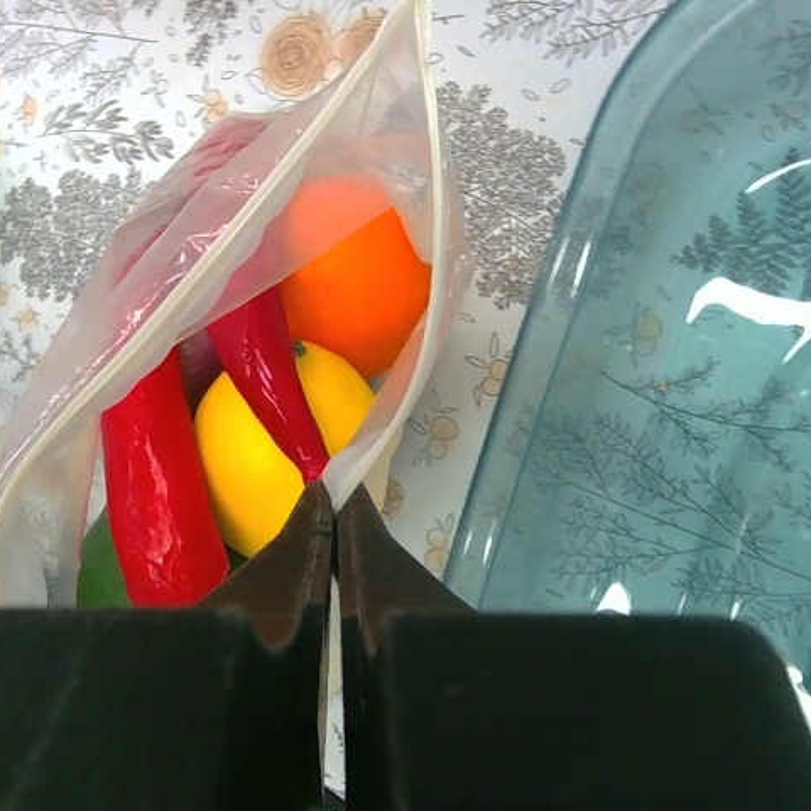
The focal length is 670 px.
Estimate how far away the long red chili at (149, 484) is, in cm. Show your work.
Actual size ≈ 2.7 cm
Opposite edges: (107, 495), (202, 472)
Size in pixels = √((202 − 107)² + (495 − 472)²) = 98 px
Distance from the camera = focal length × actual size ÷ size in pixels = 670 × 2.7 ÷ 98 = 18.5 cm
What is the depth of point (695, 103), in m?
0.251
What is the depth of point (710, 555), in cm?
25.6
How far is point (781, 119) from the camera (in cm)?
23.9
